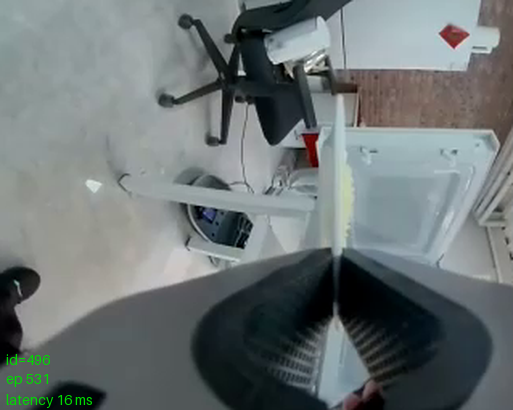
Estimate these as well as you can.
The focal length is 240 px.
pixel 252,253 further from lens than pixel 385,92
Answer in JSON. {"estimate": false}
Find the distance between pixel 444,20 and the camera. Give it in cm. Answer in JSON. {"estimate_cm": 73}
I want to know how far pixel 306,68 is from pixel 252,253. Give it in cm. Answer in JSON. {"estimate_cm": 78}
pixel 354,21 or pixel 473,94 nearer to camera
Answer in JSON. {"estimate": "pixel 354,21"}
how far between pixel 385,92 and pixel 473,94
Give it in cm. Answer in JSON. {"estimate_cm": 85}
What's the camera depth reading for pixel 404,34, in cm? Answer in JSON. {"estimate_cm": 90}
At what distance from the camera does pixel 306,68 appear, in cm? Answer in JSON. {"estimate_cm": 91}
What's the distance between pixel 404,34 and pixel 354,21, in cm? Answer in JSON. {"estimate_cm": 30}
